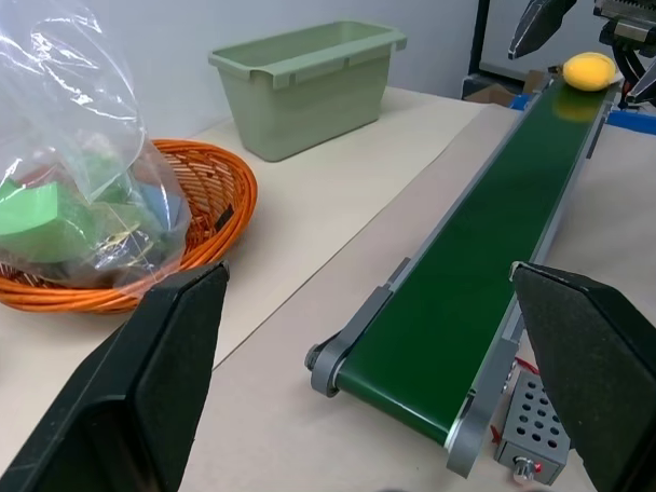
How much farther into the scene does point (x=364, y=232) lie than point (x=565, y=425) in mm? A rough figure will do.

410

How much farther into the scene does point (x=301, y=323) lie than point (x=138, y=270) in mm? A rough figure will do.

52

How much farther into the scene does point (x=270, y=68) lie than point (x=229, y=468) in mm? A rough figure will do.

252

Quick sanity check: point (x=278, y=476) more than 600 mm out from the camera? Reply YES or NO.

NO

How long would a straight line from point (x=364, y=232) to point (x=229, y=468) be in mm? A rough figure will do.

285

